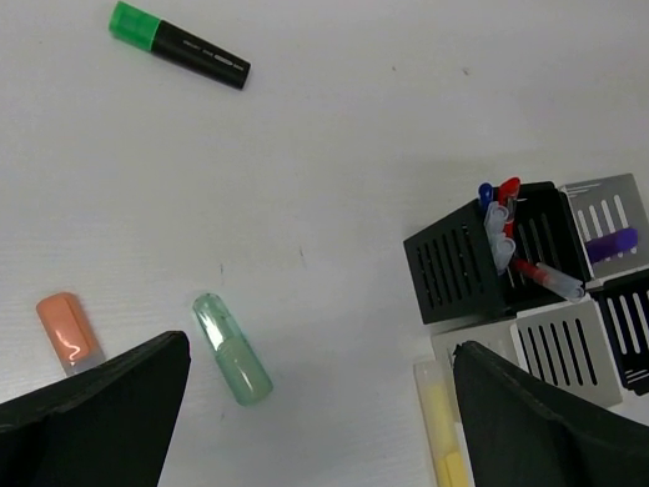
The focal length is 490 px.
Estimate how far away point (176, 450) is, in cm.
33.2
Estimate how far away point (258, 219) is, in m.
0.384
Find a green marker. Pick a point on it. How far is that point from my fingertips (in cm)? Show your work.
Where the fingertips would meet: pixel (318, 347), depth ≈ 14.9 cm
Green marker: pixel (136, 26), depth ≈ 36.2 cm
Forward = object depth - fingertip depth = 36.2 - 14.9 = 21.3 cm
Right of the fingertips ≈ -14.4 cm
Down from the fingertips ≈ -21.5 cm
Total distance = sqrt(forward^2 + right^2 + down^2) = sqrt(21.3^2 + (-14.4)^2 + (-21.5)^2) = 33.5 cm
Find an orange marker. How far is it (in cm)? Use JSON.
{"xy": [61, 316], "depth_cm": 30.9}
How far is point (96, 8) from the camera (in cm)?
37.1
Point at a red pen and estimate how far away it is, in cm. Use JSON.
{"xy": [508, 191], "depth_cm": 32.3}
